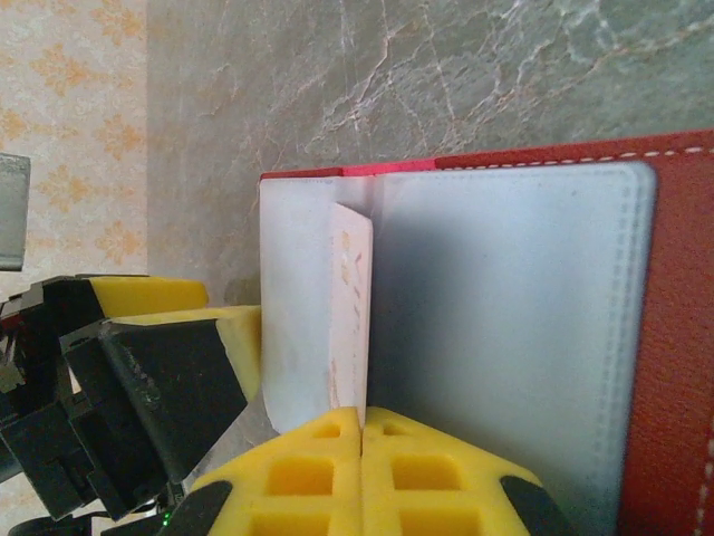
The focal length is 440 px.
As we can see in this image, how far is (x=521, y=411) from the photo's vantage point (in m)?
0.075

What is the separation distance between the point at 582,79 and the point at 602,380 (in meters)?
0.047

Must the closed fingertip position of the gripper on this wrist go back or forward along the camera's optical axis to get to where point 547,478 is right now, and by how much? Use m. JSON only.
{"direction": "back", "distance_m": 0.022}

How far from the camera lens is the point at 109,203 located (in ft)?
1.899

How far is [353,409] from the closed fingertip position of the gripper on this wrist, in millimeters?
8

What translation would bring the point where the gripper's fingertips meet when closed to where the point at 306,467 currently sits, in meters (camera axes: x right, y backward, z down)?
(-0.009, 0.022, -0.002)

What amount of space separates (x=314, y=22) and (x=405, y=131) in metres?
0.070

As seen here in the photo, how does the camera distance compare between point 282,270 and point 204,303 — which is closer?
point 282,270

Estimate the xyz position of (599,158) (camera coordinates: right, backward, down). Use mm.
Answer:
(36, -66, -16)

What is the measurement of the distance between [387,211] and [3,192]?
14.1cm

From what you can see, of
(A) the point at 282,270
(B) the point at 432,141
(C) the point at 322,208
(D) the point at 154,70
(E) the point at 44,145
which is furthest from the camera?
(E) the point at 44,145

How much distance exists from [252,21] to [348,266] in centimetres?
15.6

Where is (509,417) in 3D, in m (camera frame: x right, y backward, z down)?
(0.026, -0.077, 0.027)

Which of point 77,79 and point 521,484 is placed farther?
point 77,79

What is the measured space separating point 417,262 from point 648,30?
5.6cm

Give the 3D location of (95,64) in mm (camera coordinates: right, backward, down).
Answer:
(-334, -542, -251)

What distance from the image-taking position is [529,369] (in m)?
0.073

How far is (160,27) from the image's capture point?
44.7cm

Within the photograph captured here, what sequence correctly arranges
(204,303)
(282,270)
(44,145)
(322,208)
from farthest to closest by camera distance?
(44,145), (204,303), (282,270), (322,208)

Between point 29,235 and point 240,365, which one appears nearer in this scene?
point 240,365

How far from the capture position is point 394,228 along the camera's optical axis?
10.3 cm

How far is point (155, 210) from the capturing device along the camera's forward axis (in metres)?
0.499

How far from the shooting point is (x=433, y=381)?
9.3cm

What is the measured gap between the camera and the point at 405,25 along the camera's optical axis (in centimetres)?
10.8

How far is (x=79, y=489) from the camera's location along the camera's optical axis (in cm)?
15.4

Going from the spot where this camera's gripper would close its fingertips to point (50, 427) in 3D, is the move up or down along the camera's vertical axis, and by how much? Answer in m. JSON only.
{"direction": "down", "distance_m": 0.019}
